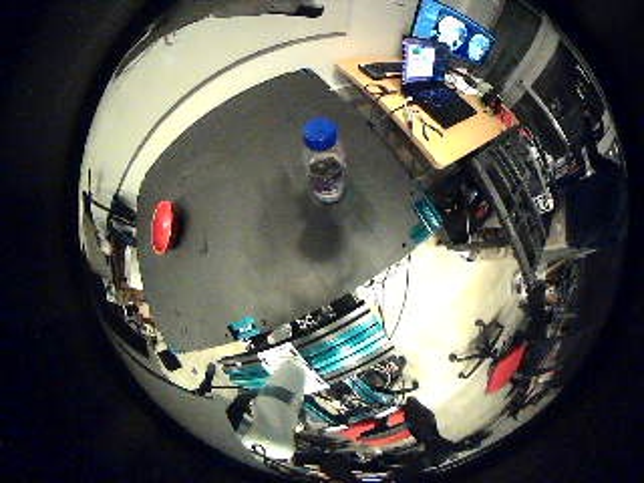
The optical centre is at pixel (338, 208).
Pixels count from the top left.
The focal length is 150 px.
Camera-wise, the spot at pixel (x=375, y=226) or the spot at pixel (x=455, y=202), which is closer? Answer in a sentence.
Pretty sure it's the spot at pixel (x=375, y=226).
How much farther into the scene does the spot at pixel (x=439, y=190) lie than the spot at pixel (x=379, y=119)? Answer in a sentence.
My estimate is 14.6 cm.
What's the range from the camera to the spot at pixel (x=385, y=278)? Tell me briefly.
Looks like 107.7 cm.
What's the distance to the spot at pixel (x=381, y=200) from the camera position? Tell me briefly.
Maybe 36.3 cm.
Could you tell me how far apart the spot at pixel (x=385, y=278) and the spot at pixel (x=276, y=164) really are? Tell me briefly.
Roughly 106.2 cm.
